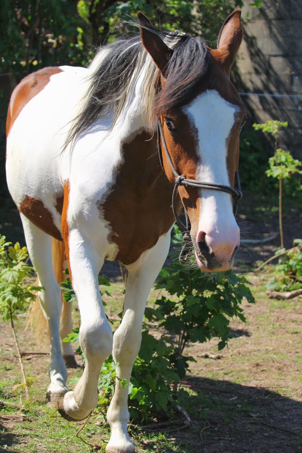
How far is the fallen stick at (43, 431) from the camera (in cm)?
516.4
